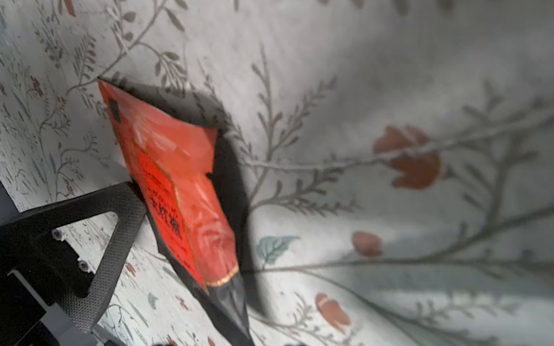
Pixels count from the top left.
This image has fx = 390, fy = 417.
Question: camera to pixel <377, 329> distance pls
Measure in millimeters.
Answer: Somewhere near 103 mm.

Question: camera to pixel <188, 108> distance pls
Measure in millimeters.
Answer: Somewhere near 112 mm.

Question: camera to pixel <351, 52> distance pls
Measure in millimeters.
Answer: Somewhere near 68 mm.

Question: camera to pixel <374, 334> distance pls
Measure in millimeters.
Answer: Somewhere near 105 mm.

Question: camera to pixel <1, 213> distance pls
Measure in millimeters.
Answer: Somewhere near 662 mm.

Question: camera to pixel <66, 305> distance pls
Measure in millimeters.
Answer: Somewhere near 188 mm.

